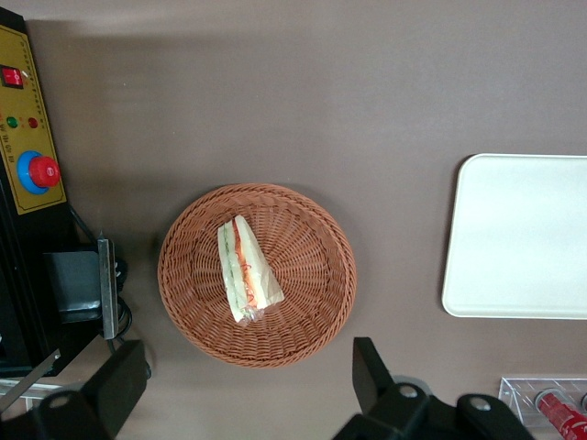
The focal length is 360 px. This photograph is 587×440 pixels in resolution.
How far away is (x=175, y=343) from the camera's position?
0.617 m

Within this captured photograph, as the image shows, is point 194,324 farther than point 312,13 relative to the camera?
Yes

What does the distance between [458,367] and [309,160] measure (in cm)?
44.4

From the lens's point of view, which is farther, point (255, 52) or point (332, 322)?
point (332, 322)

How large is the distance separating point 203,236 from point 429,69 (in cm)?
41.3

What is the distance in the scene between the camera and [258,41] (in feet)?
1.619

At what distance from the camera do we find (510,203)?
542 millimetres

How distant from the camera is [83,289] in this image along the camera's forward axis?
1.732 ft

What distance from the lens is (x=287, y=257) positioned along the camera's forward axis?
0.554 m

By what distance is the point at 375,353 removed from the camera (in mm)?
131

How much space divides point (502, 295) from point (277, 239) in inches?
14.99

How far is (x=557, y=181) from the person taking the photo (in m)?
0.533

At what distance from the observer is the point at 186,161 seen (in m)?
0.537

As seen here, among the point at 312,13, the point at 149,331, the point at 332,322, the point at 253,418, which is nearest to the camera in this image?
the point at 312,13

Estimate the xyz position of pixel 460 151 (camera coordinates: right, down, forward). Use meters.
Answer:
(0.245, -0.109, 0.526)

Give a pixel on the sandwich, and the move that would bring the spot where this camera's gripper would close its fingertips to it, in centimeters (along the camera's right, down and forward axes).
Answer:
(245, 269), offset (-5.6, 0.7, 31.3)

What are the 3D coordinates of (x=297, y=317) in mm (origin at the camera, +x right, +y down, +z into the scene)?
(3, 152, 584)

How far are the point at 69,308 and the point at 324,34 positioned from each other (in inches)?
21.51
